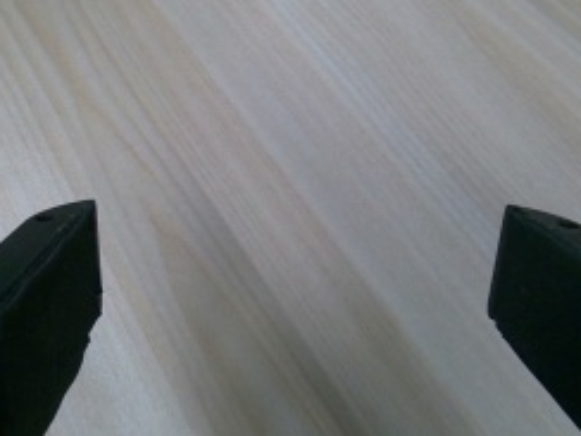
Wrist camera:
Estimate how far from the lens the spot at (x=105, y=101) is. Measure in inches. around 6.3 inches
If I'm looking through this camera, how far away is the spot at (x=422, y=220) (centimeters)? around 15.1 centimeters
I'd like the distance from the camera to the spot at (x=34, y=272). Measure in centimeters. around 7.0 centimeters
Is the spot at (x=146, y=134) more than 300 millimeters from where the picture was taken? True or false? false
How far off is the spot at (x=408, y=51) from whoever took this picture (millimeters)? around 165 millimeters
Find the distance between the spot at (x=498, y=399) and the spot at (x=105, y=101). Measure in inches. around 5.6 inches
